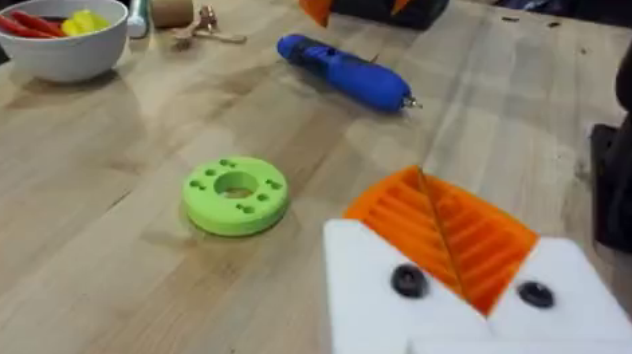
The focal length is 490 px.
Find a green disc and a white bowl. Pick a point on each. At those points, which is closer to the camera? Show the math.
Green disc: pixel (234, 188), depth ≈ 43.6 cm
White bowl: pixel (70, 59), depth ≈ 54.8 cm
Comparison: 43.6 < 54.8
Closer to the camera: green disc
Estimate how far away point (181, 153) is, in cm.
48.7
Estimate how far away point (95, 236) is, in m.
0.390
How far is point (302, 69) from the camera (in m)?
0.649
